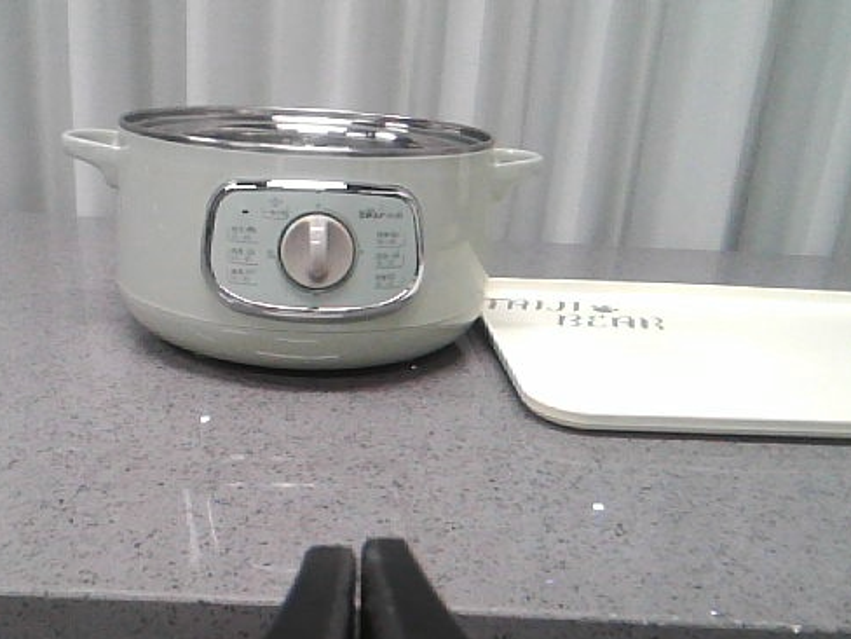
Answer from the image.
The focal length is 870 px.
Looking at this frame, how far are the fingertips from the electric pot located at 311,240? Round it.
approximately 34 cm
